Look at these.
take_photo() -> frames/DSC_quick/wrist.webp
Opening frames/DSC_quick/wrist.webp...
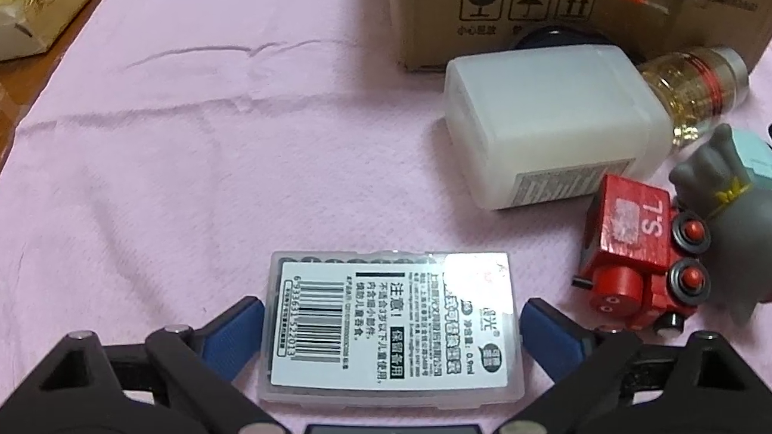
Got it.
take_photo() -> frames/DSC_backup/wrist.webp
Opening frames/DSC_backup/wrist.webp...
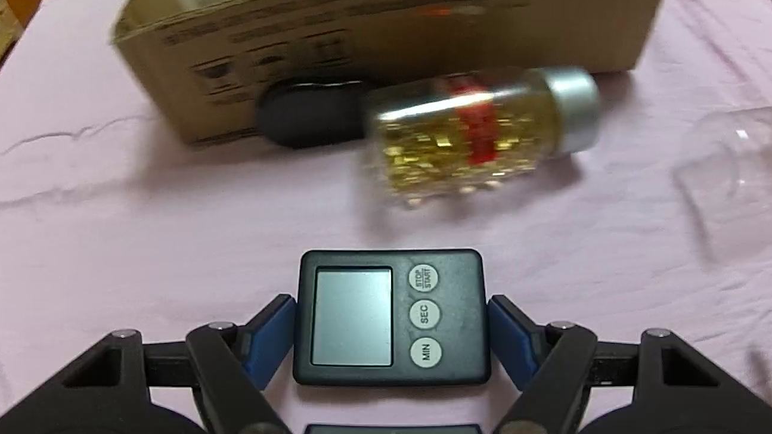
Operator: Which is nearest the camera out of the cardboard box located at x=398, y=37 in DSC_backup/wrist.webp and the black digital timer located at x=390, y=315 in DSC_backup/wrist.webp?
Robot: The closer one is the black digital timer.
